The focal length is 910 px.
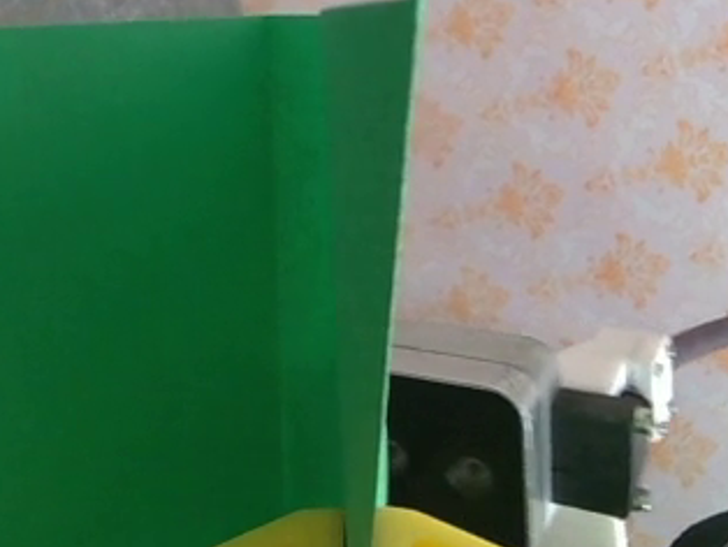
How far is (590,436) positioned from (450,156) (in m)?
0.56

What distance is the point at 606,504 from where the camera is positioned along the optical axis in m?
0.18

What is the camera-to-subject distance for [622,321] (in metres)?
0.69

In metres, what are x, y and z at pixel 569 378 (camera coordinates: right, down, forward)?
(0.040, 0.020, 0.180)

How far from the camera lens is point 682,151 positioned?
65.2 cm

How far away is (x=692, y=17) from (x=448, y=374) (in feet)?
1.78

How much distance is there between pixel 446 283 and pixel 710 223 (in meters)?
0.20

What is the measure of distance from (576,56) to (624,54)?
35 millimetres

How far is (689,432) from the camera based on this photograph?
0.69 meters

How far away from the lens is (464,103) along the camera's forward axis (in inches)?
27.76

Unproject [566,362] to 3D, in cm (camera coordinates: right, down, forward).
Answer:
(4.0, 1.7, 18.3)

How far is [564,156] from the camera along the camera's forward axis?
0.68m

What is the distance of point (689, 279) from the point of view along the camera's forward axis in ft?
2.19

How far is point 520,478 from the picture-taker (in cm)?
17.3

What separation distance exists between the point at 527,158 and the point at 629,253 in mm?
104

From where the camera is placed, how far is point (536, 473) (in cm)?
17.5

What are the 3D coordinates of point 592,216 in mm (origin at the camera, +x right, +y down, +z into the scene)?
(171, -43, 685)

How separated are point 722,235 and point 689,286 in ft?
0.14
